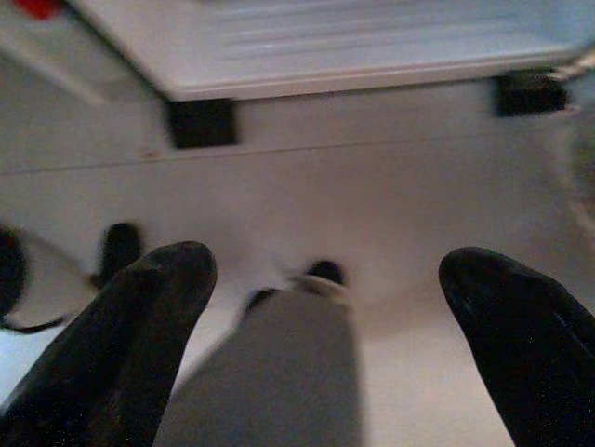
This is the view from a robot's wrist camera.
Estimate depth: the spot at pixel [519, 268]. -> roughly 8.2 cm
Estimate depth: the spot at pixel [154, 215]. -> roughly 60.7 cm
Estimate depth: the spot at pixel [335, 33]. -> roughly 51.6 cm
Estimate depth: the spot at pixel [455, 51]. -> roughly 54.9 cm
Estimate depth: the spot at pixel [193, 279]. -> roughly 8.7 cm
